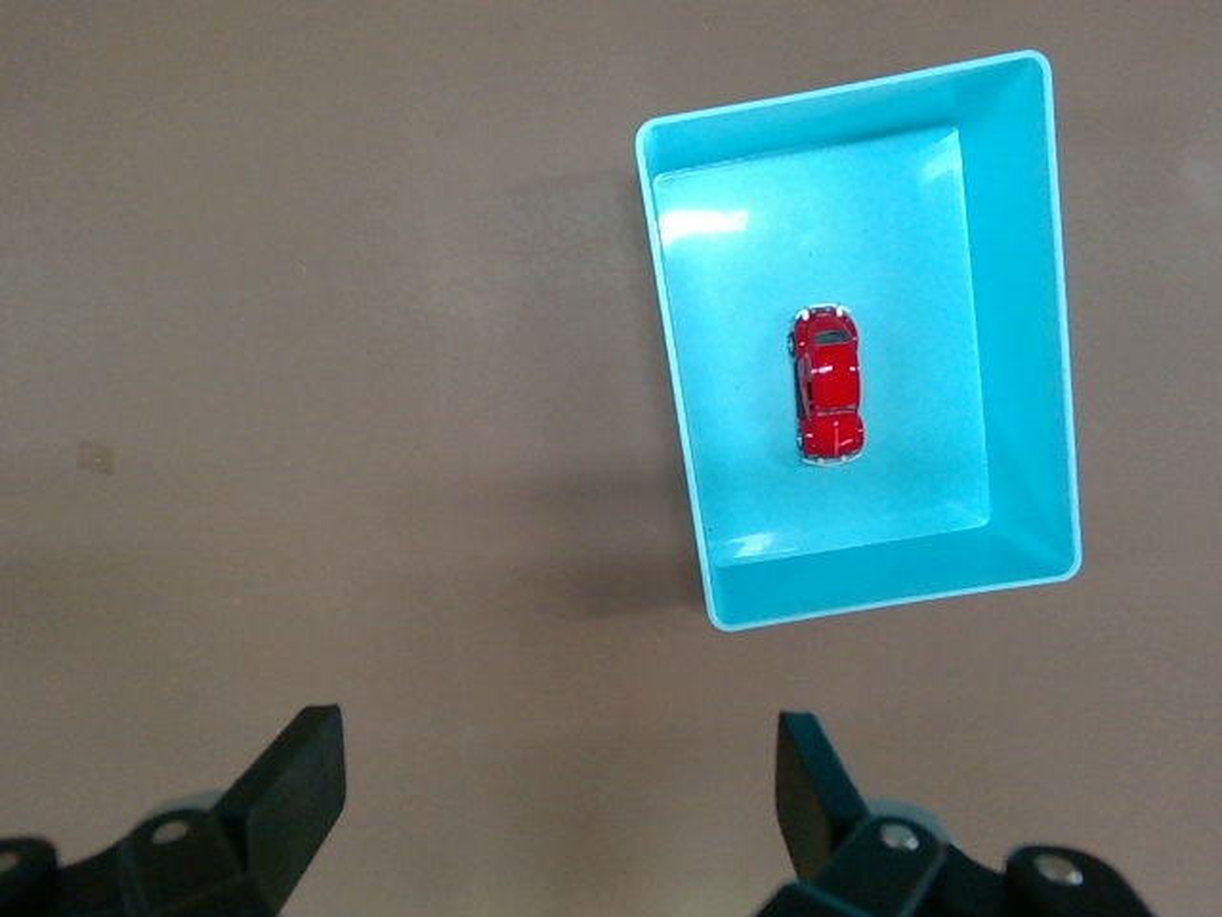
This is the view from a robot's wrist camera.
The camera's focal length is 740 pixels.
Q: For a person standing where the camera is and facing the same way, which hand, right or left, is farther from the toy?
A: left
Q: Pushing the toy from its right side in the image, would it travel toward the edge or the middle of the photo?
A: the middle
